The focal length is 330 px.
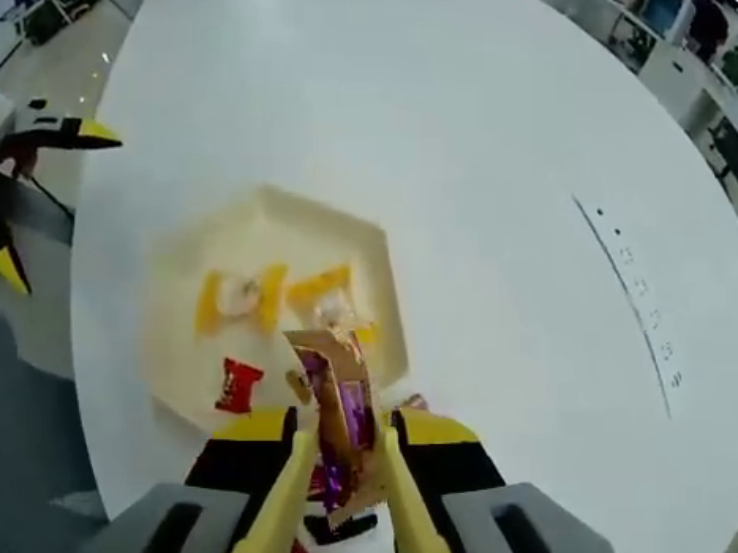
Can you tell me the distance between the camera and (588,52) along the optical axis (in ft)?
1.787

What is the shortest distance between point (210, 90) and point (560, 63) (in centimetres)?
63.7

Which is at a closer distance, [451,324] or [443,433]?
[443,433]

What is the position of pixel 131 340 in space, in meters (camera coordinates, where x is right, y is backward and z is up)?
(-0.212, -0.242, -0.061)

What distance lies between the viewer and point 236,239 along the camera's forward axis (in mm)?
276

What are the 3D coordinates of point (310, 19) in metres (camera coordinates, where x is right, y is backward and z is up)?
(-0.098, -0.469, 0.466)

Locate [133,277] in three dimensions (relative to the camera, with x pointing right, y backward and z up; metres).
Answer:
(-0.226, -0.265, -0.003)

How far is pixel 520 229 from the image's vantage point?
1.031 feet

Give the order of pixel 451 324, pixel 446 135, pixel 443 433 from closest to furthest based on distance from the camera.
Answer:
1. pixel 443 433
2. pixel 451 324
3. pixel 446 135

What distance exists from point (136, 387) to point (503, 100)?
553 mm

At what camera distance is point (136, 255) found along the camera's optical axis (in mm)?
274

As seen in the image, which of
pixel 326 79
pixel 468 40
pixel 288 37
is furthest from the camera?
pixel 468 40

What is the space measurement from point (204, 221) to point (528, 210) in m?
0.320

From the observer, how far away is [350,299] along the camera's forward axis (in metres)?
0.248

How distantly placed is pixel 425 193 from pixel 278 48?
13.85 inches

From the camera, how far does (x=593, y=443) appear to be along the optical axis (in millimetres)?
233

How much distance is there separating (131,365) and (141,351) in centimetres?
1.7

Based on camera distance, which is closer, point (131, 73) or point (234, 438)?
point (234, 438)

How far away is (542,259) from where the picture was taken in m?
0.303

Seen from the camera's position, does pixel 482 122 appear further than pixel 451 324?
Yes

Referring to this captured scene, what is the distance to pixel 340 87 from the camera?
1.253 feet

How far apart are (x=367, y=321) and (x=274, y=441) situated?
0.163 metres

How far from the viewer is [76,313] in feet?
0.799
